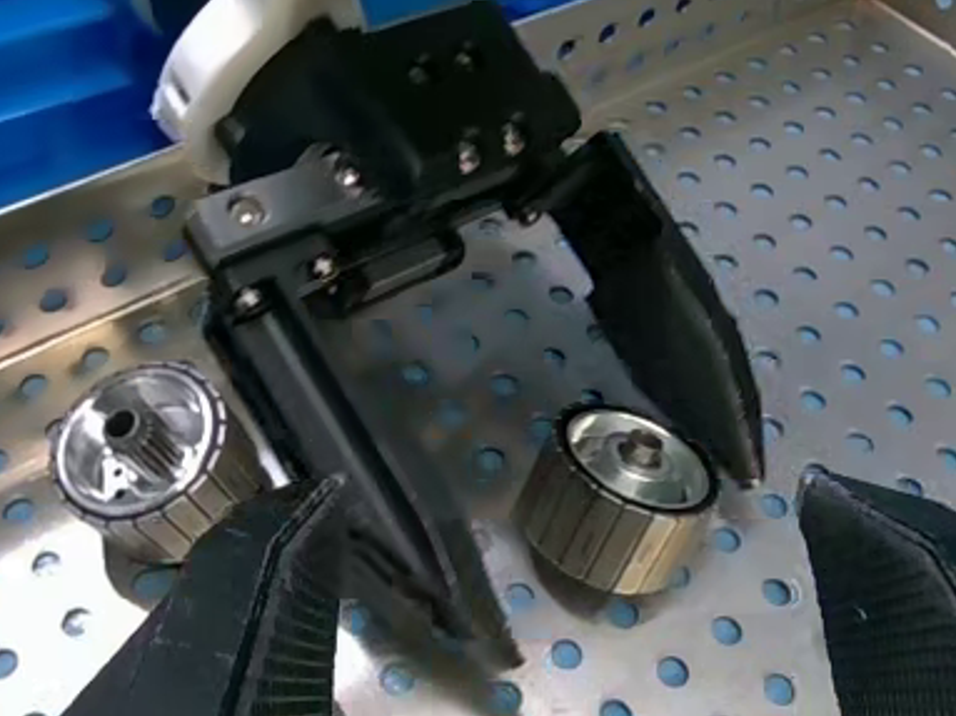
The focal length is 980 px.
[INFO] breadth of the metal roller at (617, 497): 3 centimetres
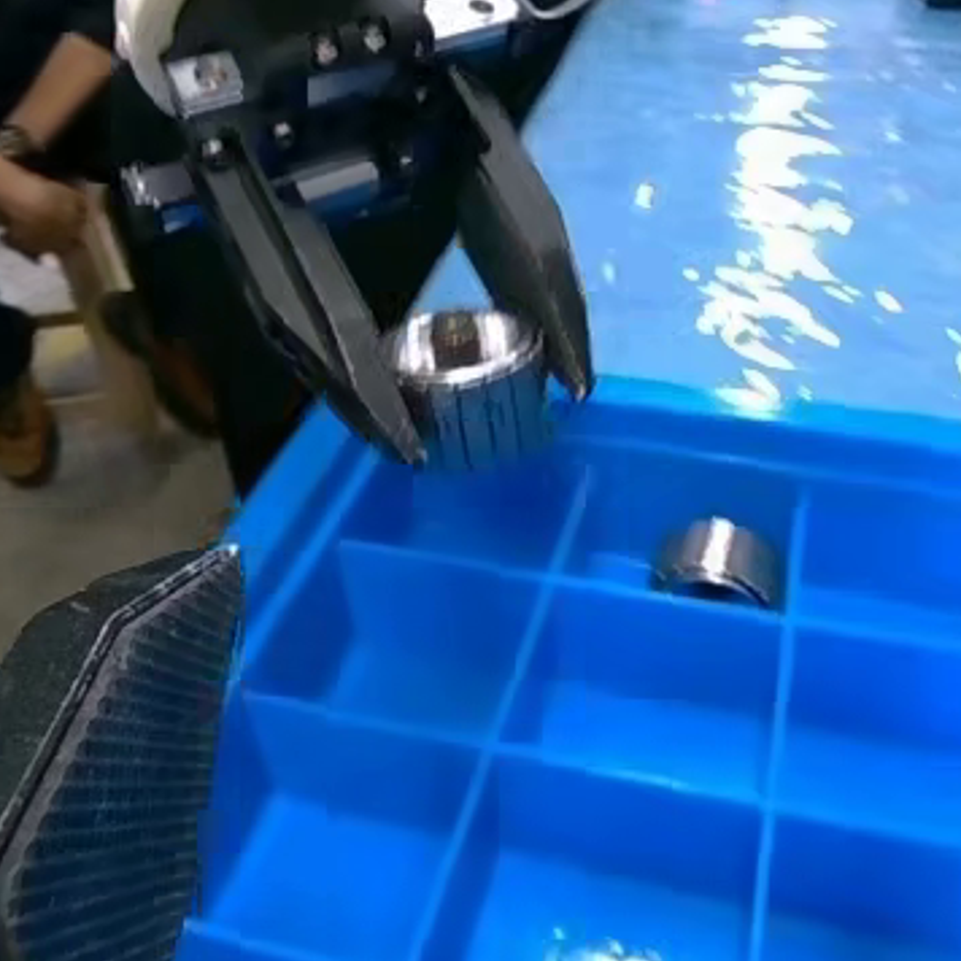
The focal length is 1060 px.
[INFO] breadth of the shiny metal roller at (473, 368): 3 centimetres
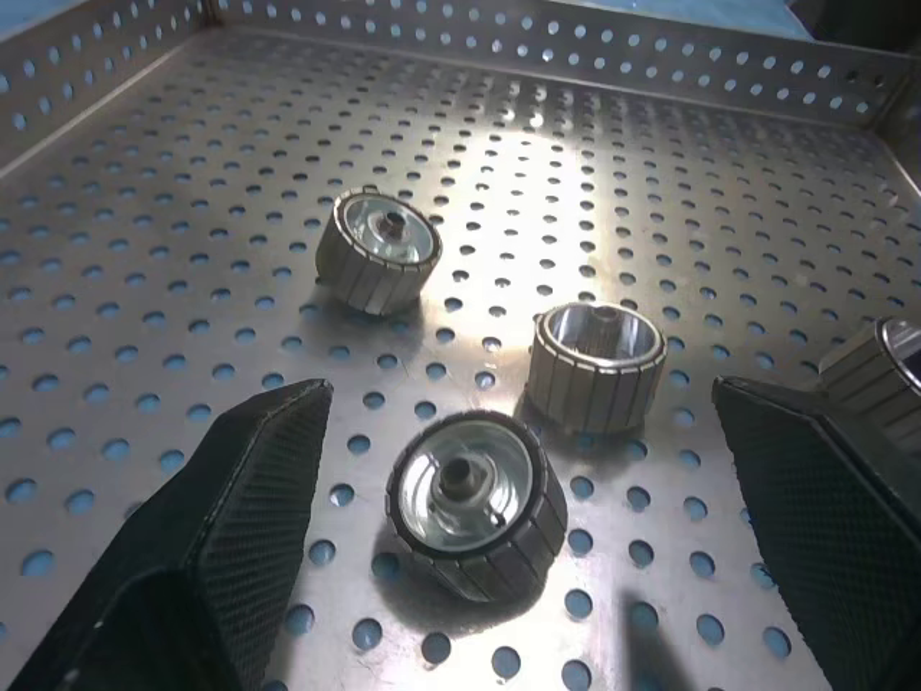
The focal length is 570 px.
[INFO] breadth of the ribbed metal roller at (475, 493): 4 centimetres
